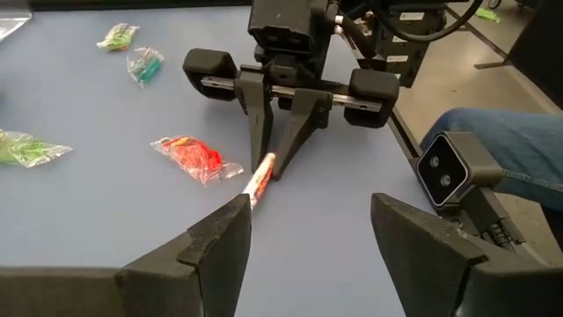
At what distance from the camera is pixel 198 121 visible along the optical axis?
0.287 metres

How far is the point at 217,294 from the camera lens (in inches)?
2.84

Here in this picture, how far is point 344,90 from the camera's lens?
0.785 ft

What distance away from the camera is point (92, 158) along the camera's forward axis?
0.251 m

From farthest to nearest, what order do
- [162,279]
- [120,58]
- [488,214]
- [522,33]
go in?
[522,33]
[120,58]
[488,214]
[162,279]

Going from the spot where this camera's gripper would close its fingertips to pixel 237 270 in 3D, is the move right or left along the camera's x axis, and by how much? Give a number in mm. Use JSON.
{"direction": "left", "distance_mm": 25}

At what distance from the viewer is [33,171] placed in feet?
0.785

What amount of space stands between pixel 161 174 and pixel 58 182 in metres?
0.083

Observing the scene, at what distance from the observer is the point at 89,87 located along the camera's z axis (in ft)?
1.057

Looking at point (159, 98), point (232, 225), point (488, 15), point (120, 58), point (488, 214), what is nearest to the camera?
point (232, 225)

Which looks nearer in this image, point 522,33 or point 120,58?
point 120,58

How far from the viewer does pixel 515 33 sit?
2360 mm

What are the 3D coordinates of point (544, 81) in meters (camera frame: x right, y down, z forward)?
(1.642, -0.500, 1.772)

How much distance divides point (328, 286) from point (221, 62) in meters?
0.196

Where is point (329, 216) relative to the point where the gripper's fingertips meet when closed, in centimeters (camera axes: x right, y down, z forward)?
(2.5, 2.3, 10.7)

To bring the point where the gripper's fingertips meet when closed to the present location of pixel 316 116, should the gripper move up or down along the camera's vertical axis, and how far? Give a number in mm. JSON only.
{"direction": "up", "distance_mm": 57}

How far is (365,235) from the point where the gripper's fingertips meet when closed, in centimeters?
11.4

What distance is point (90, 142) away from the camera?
0.865 feet

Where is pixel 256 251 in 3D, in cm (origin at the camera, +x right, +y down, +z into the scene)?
(-1.9, 6.2, 19.6)

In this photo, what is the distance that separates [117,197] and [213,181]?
75mm

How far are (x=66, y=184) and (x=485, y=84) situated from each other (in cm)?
227.0

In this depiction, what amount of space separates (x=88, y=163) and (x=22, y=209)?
0.180 feet

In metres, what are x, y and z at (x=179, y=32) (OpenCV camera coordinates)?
(-0.155, -0.191, 0.419)

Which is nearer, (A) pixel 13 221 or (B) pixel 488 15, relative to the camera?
(A) pixel 13 221

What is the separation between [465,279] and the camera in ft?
0.188

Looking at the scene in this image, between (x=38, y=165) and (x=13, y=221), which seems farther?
(x=38, y=165)

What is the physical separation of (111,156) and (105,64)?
0.173 m
